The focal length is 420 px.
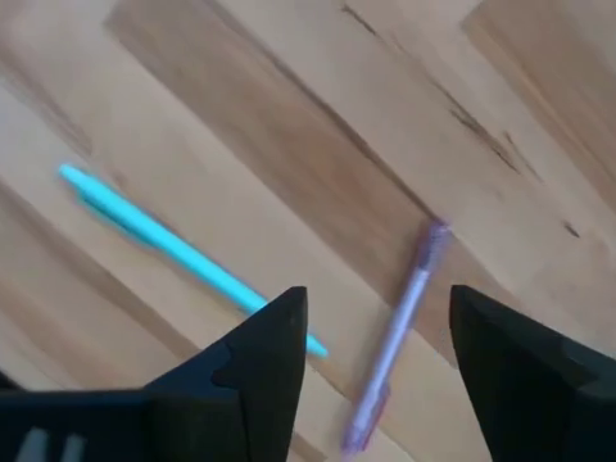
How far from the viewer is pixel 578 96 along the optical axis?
0.509ft

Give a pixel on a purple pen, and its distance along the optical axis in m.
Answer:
(394, 330), 0.196 m

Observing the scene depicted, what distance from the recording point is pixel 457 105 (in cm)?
16.3

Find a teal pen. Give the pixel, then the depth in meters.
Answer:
(189, 261), 0.198 meters

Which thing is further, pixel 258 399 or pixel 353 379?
pixel 353 379

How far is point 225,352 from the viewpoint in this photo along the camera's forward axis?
0.070 metres

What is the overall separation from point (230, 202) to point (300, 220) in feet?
0.107

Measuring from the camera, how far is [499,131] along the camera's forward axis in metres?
0.164

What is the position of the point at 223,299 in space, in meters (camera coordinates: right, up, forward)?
(-0.040, -0.033, 0.205)

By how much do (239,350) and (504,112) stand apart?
145 millimetres

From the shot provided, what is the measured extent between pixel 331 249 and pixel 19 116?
0.489 ft

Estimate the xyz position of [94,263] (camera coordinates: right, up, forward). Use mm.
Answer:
(-103, -16, 210)

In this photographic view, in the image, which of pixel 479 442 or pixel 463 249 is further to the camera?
pixel 479 442

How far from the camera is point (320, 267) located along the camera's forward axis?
0.193 m

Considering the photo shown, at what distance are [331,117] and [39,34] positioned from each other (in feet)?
0.412

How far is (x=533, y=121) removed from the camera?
6.32 inches

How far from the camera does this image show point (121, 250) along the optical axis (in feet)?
0.673

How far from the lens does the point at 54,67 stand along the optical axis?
184mm

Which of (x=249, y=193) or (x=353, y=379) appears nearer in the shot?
(x=249, y=193)
